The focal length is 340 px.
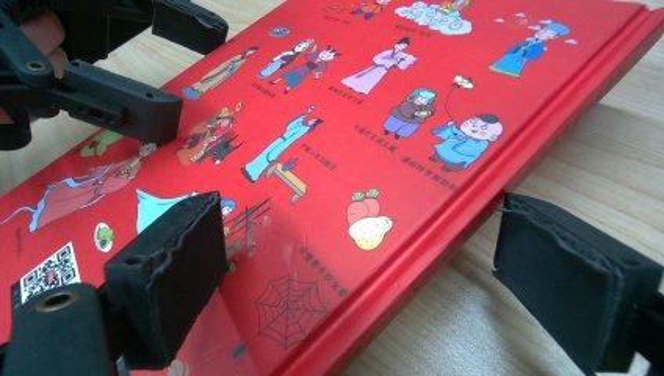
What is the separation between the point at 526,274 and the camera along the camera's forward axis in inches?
3.02

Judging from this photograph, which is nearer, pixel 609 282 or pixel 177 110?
pixel 609 282

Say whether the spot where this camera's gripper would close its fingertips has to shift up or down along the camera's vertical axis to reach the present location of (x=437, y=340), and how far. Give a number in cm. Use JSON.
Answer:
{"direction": "down", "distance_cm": 4.2}

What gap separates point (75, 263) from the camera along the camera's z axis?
0.114m

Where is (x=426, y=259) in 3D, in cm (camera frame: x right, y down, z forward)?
(2.2, 1.6, 7.8)

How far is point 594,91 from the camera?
0.095 meters

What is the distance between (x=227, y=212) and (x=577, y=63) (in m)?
0.113

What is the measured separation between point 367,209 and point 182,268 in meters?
0.045

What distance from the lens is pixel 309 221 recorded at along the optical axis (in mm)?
91

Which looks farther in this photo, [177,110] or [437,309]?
[177,110]

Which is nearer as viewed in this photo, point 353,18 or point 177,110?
point 177,110

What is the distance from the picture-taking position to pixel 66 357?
1.75 inches

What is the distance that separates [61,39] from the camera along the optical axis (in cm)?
17.0

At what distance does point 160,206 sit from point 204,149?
0.028 meters

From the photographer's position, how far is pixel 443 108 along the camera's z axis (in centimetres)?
10.1

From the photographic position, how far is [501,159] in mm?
88

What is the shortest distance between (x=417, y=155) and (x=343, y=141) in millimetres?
24

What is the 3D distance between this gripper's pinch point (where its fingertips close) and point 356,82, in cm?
4.9

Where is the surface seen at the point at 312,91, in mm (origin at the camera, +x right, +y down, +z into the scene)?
(-7, -39, 137)

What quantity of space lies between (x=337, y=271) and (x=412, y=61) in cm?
8.4

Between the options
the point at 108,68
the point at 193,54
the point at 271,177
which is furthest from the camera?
the point at 108,68

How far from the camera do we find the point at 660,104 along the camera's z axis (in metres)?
0.136

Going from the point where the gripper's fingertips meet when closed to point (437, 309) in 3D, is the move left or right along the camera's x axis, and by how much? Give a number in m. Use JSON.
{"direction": "right", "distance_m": 0.027}

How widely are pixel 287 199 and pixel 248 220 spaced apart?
0.043 feet

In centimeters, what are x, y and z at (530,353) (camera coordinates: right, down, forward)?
(5.9, 4.9, 9.9)

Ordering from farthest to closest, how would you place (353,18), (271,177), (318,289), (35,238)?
(353,18), (35,238), (271,177), (318,289)

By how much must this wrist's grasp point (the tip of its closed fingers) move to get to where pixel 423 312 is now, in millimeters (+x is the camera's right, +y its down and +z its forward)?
(22, 35, 2)
